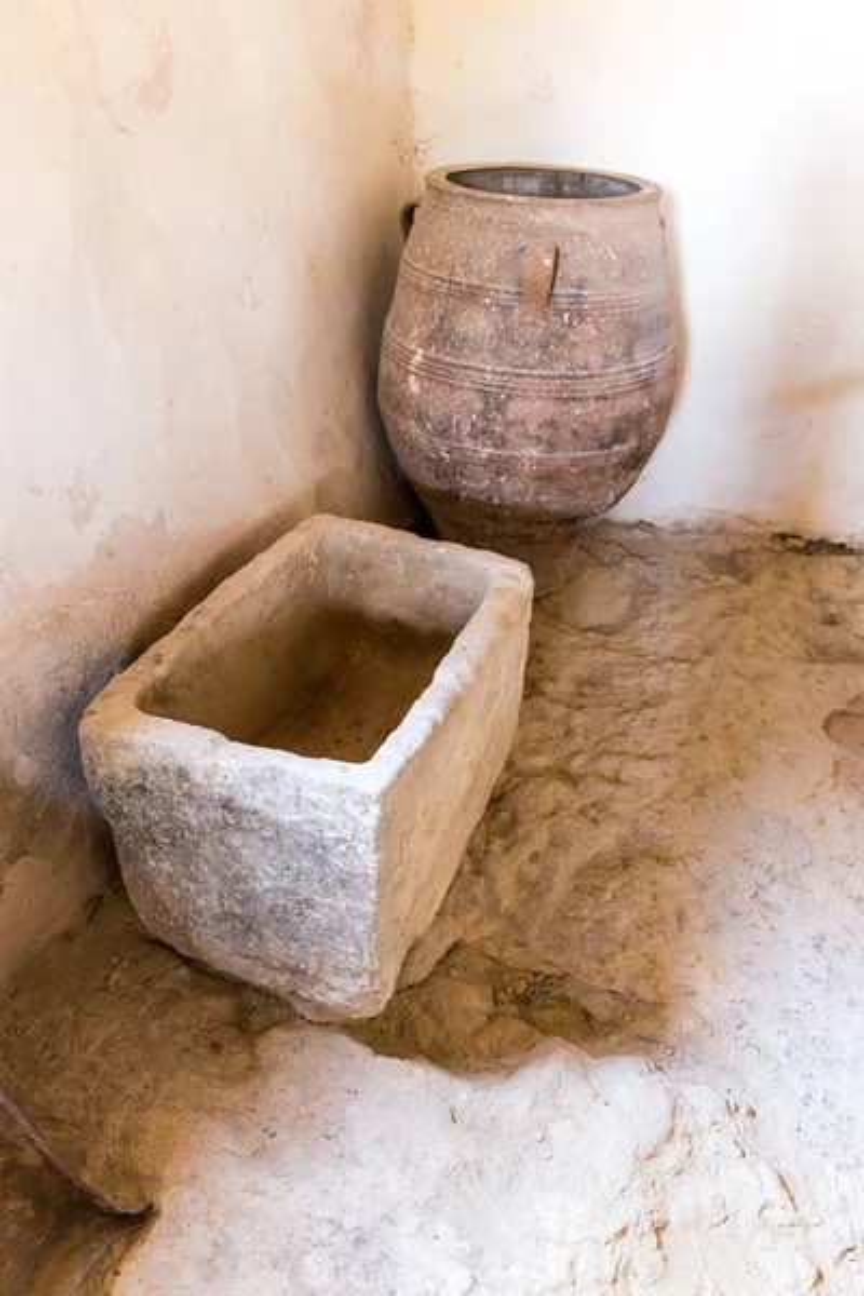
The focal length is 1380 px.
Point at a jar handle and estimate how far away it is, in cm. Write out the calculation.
Location: (538, 281)
Edges: (532, 322), (543, 245)
Size in the image = √((543 - 532)² + (322 - 245)²) = 78 px
Physical size ≈ 15.6 cm
Depth = focal length × physical size / size in the image = 1380 × 15.6 / 78 = 276.0 cm
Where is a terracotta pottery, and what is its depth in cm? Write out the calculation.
Location: (530, 355)
Edges: (538, 592), (547, 169)
Size in the image = √((547 - 538)² + (592 - 169)²) = 423 px
Physical size ≈ 88.6 cm
Depth = focal length × physical size / size in the image = 1380 × 88.6 / 423 = 289.0 cm
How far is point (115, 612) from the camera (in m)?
2.469
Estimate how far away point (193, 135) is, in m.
2.464
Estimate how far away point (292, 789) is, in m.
2.125
